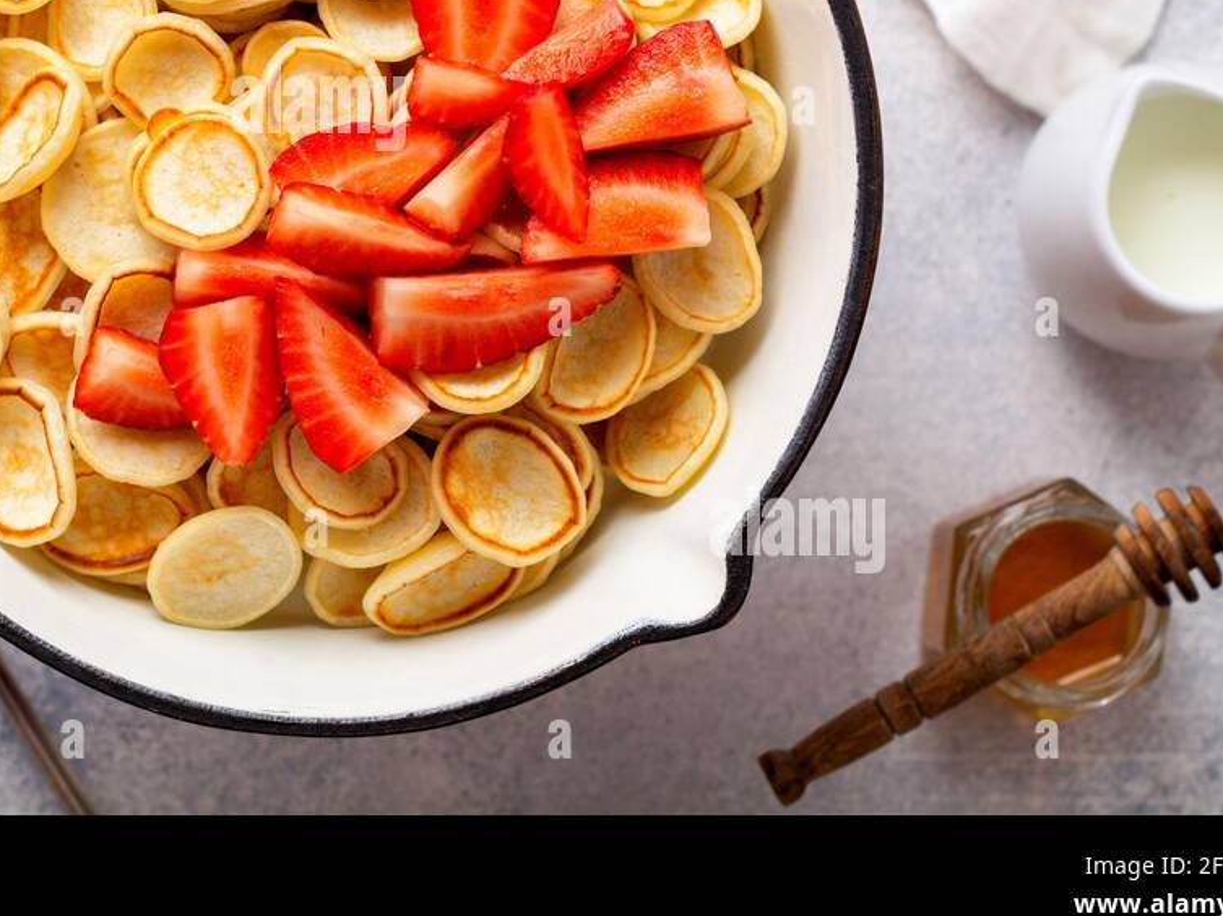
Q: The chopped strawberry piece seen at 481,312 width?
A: approximately 0.8in
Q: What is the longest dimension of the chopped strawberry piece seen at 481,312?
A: approximately 2.2in
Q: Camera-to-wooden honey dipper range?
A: approximately 26.3in
